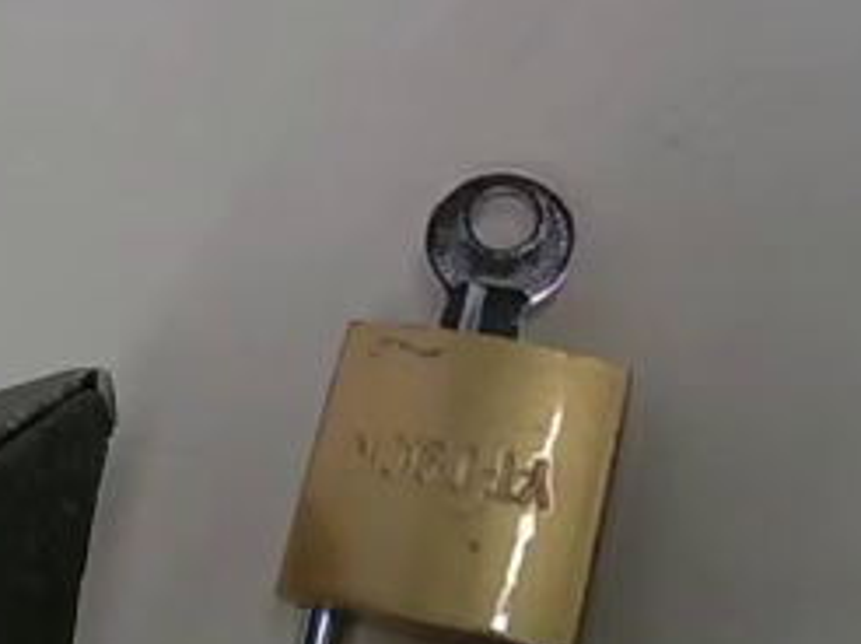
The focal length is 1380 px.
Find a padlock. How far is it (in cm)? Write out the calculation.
Pixel: (467, 442)
Edges: (301, 497), (591, 561)
Apparent size = sqrt((591 - 301)^2 + (561 - 497)^2) = 297 px
Real size ≈ 2.2 cm
Distance from the camera = focal length * real size / apparent size = 1380 * 2.2 / 297 = 10.2 cm
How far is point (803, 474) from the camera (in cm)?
10.4
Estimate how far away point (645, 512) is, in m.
0.105
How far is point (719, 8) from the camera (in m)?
0.119
